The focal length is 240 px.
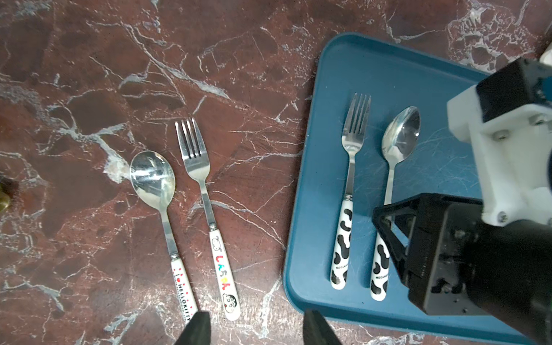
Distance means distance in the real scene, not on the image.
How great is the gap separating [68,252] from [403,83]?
369 millimetres

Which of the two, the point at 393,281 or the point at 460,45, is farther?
the point at 460,45

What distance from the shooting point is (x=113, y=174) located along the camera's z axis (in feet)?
0.701

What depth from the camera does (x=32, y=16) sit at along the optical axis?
20.6 cm

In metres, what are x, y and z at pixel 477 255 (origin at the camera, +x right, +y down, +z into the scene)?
(0.116, 0.046, 0.151)

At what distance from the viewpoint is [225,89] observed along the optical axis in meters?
0.242

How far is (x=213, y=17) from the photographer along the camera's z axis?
0.243 metres

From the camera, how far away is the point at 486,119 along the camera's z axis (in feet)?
0.542

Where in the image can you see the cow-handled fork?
(355, 135)

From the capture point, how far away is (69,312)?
0.650ft

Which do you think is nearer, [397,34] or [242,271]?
[242,271]

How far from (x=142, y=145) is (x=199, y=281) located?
133mm

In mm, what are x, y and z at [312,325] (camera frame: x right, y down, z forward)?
(12, 49, 83)

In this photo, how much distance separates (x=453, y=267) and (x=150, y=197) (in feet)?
0.744

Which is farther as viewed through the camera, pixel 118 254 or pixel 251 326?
pixel 251 326

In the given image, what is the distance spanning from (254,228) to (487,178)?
0.177 m

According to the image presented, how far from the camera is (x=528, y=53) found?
1.077ft

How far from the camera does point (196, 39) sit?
23.8cm
